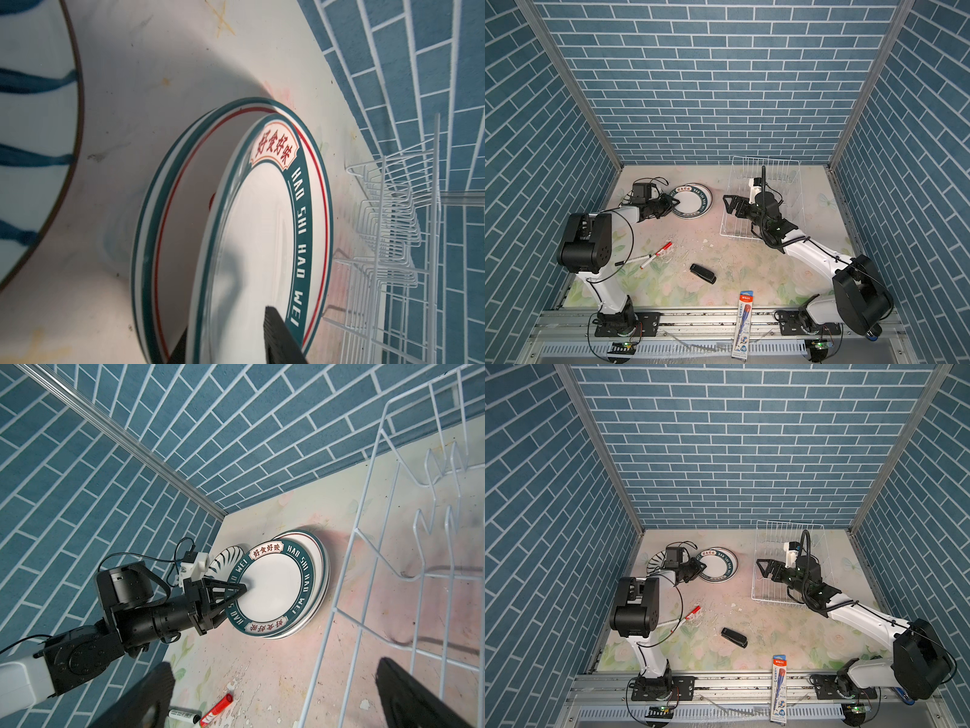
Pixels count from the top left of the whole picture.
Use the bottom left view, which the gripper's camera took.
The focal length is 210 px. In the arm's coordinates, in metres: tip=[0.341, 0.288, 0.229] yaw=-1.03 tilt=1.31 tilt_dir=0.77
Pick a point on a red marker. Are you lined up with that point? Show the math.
Red marker: at (218, 708)
Going straight down, the gripper lands at: (407, 720)
Error right in the image ≈ -0.297 m
Error up in the image ≈ 0.037 m
Image right, in the arm's axes = (cos(yaw), sin(yaw)) = (cos(-1.03), sin(-1.03)) = (0.515, -0.857)
Image up, in the arm's axes = (-sin(yaw), cos(yaw)) = (0.857, 0.515)
Move = error right × image right + error up × image up = -0.297 × (0.515, -0.857) + 0.037 × (0.857, 0.515) = (-0.121, 0.274) m
New position = tip + move = (0.341, 0.288) + (-0.121, 0.274) = (0.220, 0.562) m
Length of the move = √((-0.121)² + 0.274²) = 0.300 m
Lined up (within 0.02 m)? 0.300 ≥ 0.02, so no
